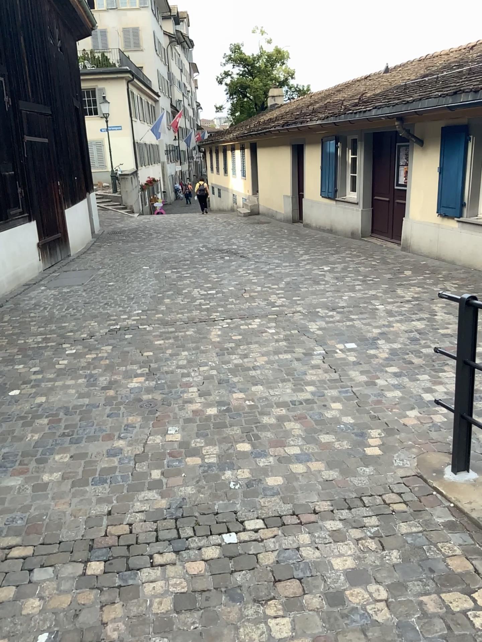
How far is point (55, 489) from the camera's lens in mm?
2877

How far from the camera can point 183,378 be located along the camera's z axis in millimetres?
4320

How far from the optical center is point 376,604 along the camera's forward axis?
2.02 metres

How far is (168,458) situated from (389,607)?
153 centimetres

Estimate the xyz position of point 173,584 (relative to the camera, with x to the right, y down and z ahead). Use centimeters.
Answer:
(-27, 110, 217)

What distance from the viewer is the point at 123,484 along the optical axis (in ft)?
9.54

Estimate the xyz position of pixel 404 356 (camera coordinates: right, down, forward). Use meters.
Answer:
(1.40, 0.36, 4.57)

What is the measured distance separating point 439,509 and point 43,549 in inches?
73.7

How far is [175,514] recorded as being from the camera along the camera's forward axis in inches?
104

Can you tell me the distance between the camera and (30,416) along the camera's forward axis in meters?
3.75

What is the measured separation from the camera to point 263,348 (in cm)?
491

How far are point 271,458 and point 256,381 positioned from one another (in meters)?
1.15

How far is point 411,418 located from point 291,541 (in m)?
1.49

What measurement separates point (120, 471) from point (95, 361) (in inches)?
74.6

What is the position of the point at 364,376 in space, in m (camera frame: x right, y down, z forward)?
(0.98, 0.49, 4.23)

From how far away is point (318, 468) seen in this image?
301cm

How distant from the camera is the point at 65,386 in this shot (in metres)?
4.23

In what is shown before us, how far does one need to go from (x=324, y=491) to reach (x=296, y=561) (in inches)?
22.5
